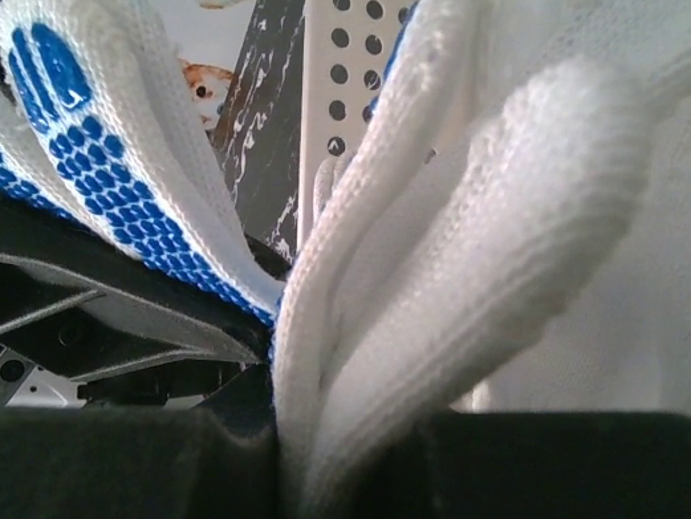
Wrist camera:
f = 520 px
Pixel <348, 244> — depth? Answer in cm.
7.5
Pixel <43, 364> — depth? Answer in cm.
13.1
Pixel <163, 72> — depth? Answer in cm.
6.6
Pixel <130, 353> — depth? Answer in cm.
12.4
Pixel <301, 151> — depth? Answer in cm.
21.5
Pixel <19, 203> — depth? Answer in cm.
9.4
